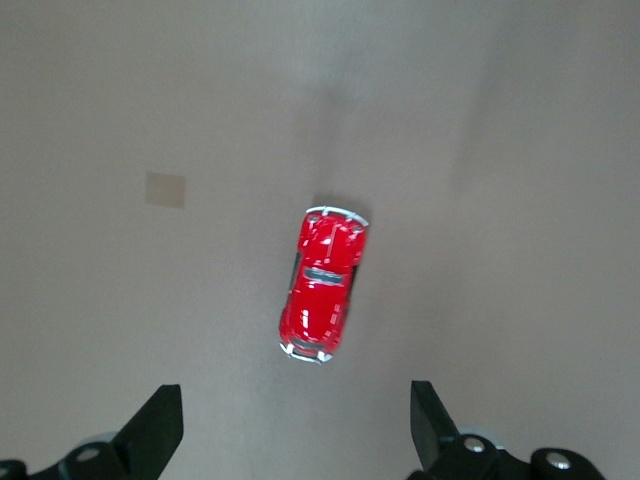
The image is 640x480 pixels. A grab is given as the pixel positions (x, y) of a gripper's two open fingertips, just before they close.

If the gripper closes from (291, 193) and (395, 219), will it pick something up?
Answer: No

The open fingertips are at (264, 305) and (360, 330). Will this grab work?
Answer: Yes

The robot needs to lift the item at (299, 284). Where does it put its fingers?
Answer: [[279, 276], [362, 297]]

